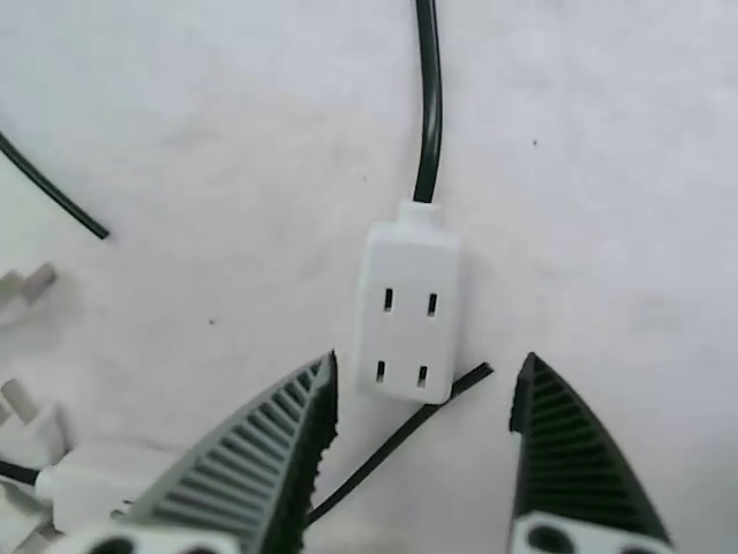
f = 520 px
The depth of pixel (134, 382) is 16.3 cm.
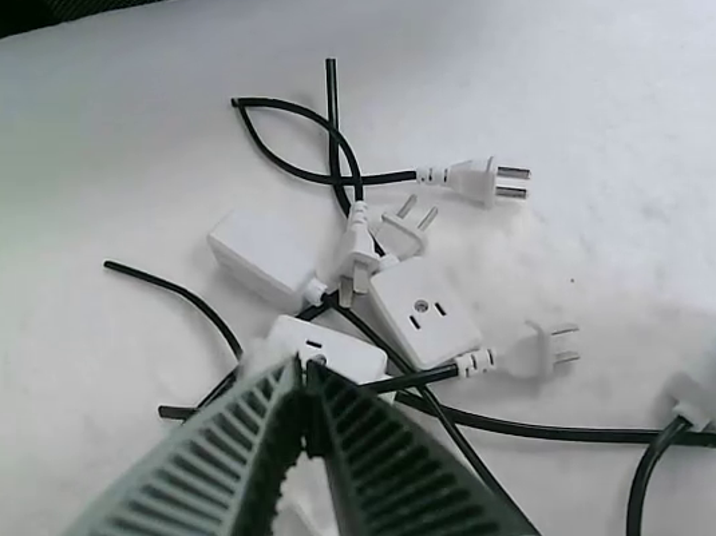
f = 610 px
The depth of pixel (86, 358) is 24.2 cm.
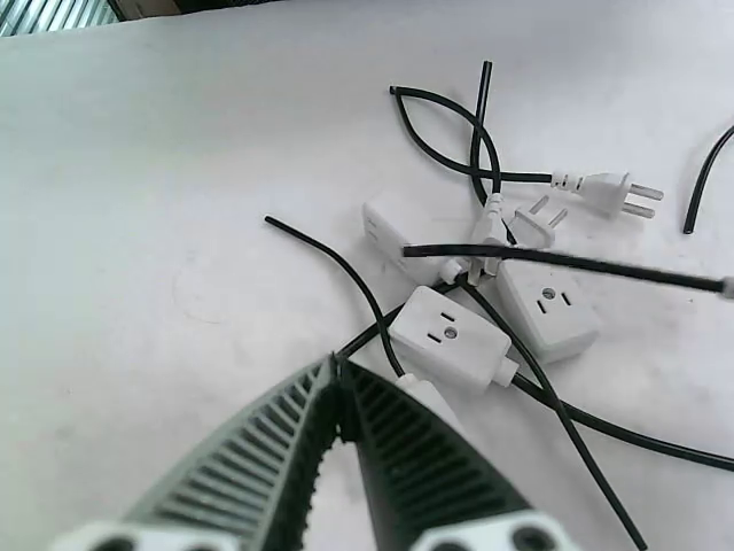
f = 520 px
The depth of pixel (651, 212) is 23.9 cm.
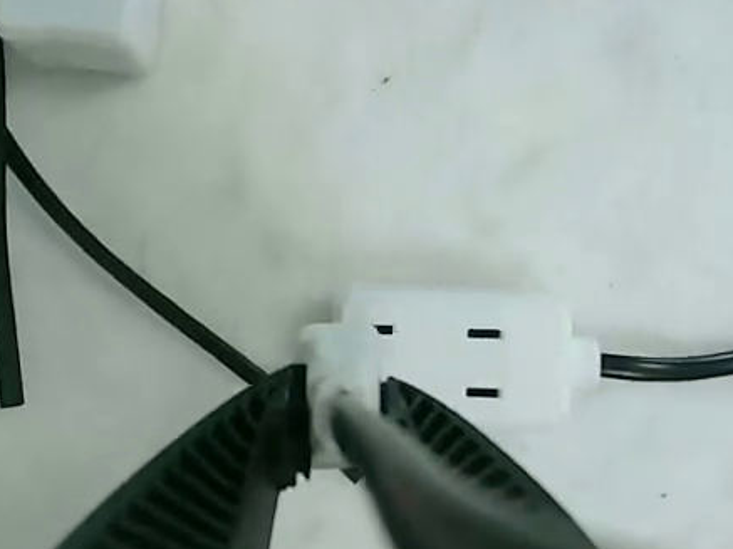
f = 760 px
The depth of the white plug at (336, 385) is 13.7 cm.
